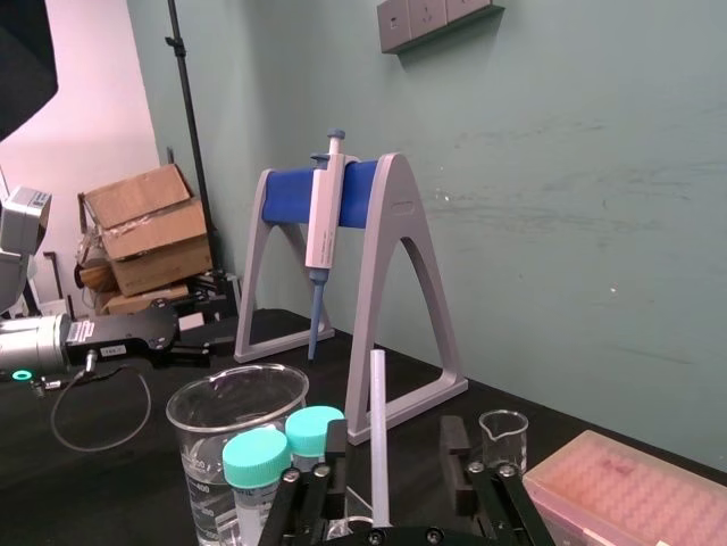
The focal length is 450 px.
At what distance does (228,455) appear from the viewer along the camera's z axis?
225 mm

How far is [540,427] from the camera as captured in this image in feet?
1.431

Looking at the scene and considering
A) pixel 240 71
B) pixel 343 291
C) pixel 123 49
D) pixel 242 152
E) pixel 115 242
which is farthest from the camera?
pixel 123 49

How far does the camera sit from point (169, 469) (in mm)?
420

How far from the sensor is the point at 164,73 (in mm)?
2092

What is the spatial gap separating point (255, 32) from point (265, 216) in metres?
0.941

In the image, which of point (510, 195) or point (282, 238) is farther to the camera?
point (282, 238)

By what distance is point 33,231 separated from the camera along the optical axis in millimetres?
340

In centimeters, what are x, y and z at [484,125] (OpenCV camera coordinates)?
(19.8, -26.2, 75.7)

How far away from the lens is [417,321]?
0.999m

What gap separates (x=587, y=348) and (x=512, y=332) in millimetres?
137

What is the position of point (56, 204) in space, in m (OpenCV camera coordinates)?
(-1.590, -0.388, 2.261)

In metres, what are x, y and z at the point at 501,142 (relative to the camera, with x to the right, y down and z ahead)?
(0.221, -0.227, 0.738)

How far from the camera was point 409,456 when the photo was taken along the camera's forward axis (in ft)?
1.354

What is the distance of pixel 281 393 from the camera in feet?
1.113

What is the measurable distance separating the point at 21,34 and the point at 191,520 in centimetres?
127.2

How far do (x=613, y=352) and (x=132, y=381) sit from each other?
70.0 centimetres

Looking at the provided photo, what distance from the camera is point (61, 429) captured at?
1.676 feet

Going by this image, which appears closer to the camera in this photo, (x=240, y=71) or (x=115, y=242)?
(x=240, y=71)

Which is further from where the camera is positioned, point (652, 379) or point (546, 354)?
point (546, 354)

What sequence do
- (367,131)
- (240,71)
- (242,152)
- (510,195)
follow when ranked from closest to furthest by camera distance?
(510,195), (367,131), (240,71), (242,152)

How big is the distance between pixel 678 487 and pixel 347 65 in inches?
38.65

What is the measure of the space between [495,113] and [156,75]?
81.08 inches
